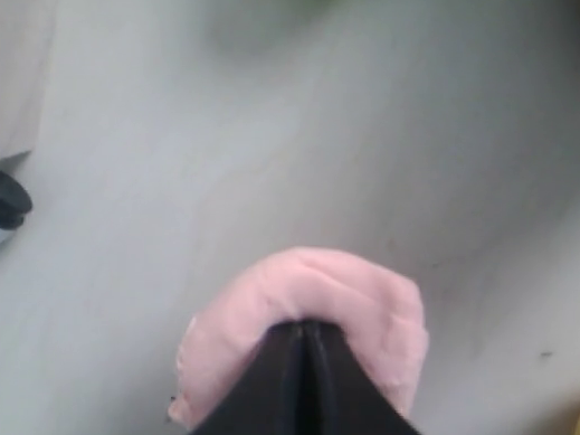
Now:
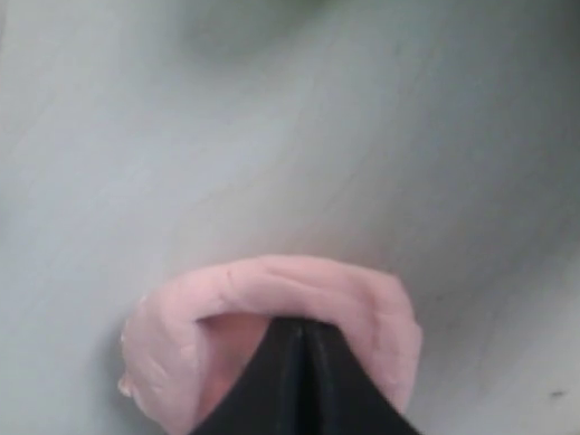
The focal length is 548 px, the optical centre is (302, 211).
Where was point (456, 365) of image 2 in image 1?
[451, 327]
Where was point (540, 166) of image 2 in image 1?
[522, 146]
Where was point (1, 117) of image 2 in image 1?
[51, 108]
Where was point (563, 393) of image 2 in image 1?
[550, 353]
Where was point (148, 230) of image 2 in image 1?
[176, 206]
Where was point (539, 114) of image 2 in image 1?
[520, 100]
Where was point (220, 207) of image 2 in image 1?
[239, 185]
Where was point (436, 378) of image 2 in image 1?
[433, 340]
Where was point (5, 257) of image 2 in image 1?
[53, 230]
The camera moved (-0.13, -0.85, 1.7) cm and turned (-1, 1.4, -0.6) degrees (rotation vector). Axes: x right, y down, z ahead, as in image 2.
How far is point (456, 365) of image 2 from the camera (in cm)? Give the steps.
Same point in image 1: (451, 327)
Lens distortion: small
Corrected for the turn = (451, 327) rotated by (1, -1.4, 0.6) degrees = (435, 318)
Shift in y = 318 - 365 = -47 px
Pixels from centre = 318 - 211 = 107 px
Depth = (focal length * move down - pixels from centre * move ahead) / shift = (548 * (-0.85) - 107 * 1.7) / (-47) = (-465.8 - 181.9) / (-47) = -647.7 / (-47) = 13.8 cm
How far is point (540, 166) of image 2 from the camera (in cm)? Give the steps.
Same point in image 1: (522, 146)
Lens distortion: small
Corrected for the turn = (522, 146) rotated by (1, -1.4, 0.6) degrees = (508, 139)
Shift in x = 508 - 540 = -32 px
Pixels from centre = 508 - 302 = 206 px
Depth = (focal length * move right - pixels from centre * move ahead) / shift = (548 * (-0.13) - 206 * 1.7) / (-32) = (-71.24 - 350.2) / (-32) = -421.44 / (-32) = 13.2 cm
